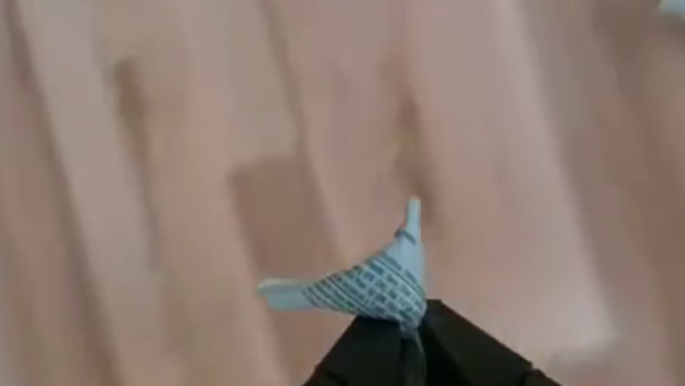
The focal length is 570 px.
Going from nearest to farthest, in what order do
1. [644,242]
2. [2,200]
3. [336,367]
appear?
[336,367] < [644,242] < [2,200]

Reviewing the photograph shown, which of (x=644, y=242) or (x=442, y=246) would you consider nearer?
(x=644, y=242)

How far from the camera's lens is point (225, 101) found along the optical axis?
9.34 inches

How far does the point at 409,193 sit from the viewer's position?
0.668 ft

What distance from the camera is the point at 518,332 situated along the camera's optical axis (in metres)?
0.187

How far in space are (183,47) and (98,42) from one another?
5.0cm

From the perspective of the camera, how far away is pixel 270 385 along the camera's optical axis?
22.9cm

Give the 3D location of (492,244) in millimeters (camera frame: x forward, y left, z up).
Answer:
(191, -52, -18)

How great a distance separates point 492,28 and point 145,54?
15.2cm

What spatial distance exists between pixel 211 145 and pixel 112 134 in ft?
0.185

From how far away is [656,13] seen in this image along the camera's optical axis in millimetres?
171

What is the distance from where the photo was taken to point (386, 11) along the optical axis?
207 millimetres

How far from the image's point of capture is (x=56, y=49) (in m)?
0.277

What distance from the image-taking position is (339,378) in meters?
0.071

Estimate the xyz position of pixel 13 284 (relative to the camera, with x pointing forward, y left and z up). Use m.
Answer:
(0.296, 0.172, -0.048)

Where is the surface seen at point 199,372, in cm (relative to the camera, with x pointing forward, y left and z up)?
(24.5, 6.3, -7.9)

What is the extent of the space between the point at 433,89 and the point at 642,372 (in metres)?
0.116

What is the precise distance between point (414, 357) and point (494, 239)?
0.344ft

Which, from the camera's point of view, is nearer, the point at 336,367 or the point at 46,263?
the point at 336,367

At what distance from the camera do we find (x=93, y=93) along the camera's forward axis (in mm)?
268

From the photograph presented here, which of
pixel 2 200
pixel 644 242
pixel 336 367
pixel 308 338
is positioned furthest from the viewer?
pixel 2 200

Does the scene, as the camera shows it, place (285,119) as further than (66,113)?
No

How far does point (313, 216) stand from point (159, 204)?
78 millimetres
